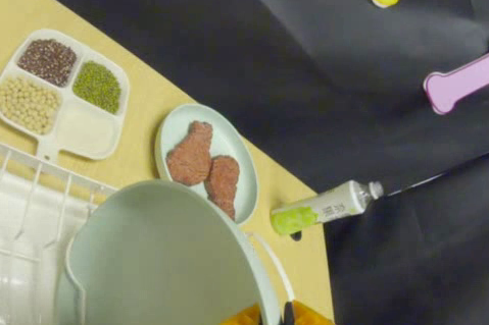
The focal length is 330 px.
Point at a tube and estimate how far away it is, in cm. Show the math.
Pixel: (325, 206)
Opposite edges: (273, 225), (383, 188)
Size in the image = √((383 - 273)² + (225 - 188)²) = 116 px
Actual size ≈ 20.7 cm
Depth = focal length × actual size / size in the image = 330 × 20.7 / 116 = 58.9 cm
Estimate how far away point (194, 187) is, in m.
0.457
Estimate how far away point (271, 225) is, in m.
0.602
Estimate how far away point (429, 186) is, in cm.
99.8
